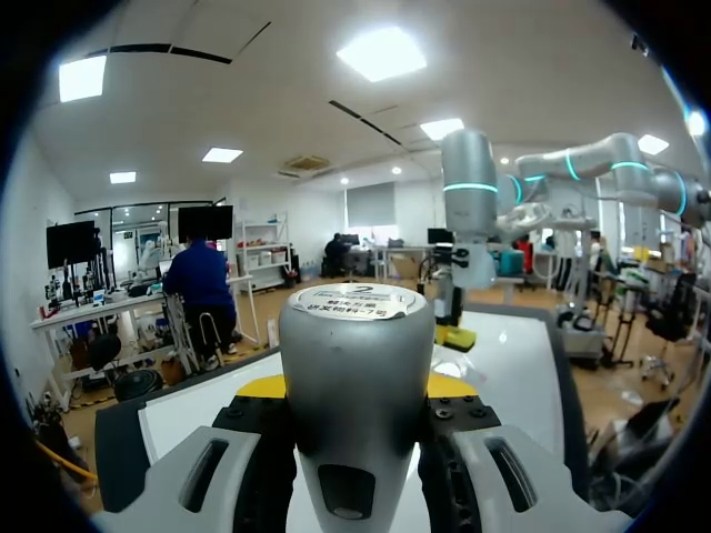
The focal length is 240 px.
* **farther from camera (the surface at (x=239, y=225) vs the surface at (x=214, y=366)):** the surface at (x=239, y=225)
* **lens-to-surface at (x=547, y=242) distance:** 11.7 feet
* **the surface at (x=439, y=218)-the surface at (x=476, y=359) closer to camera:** the surface at (x=476, y=359)
